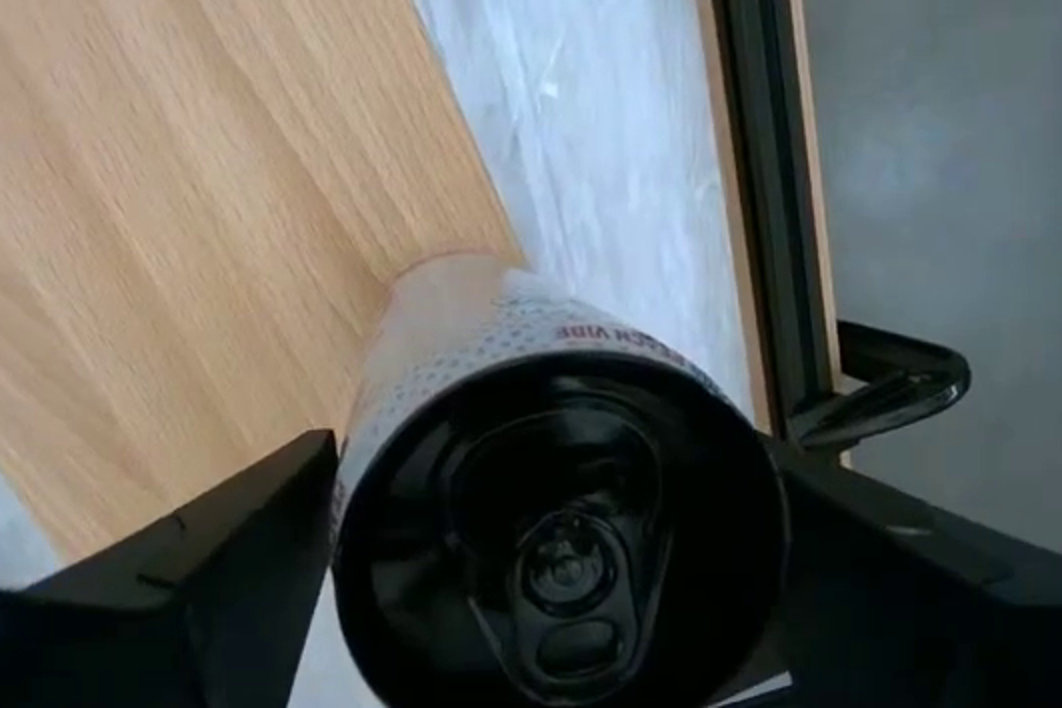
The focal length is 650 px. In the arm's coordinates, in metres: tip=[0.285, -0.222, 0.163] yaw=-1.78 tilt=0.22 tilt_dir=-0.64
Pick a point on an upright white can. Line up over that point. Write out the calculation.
Upright white can: pixel (559, 521)
Spot straight below the gripper: (522, 469)
Error right in the image ≈ -0.002 m
Error up in the image ≈ 0.005 m (measured in the arm's xy plane; from this camera angle, the point appears below the landing spot)
Image right, in the arm's axes = (cos(yaw), sin(yaw)) = (cos(-1.78), sin(-1.78)) = (-0.208, -0.978)
Image up, in the arm's axes = (-sin(yaw), cos(yaw)) = (0.978, -0.208)
Move = error right × image right + error up × image up = -0.002 × (-0.208, -0.978) + 0.005 × (0.978, -0.208) = (0.005, 0.001) m
Goal = tip + move = (0.285, -0.222) + (0.005, 0.001) = (0.290, -0.221) m
Length of the move = √(0.005² + 0.001²) = 0.005 m
Lined up before the move (within 0.02 m)? 0.005 < 0.02, so yes
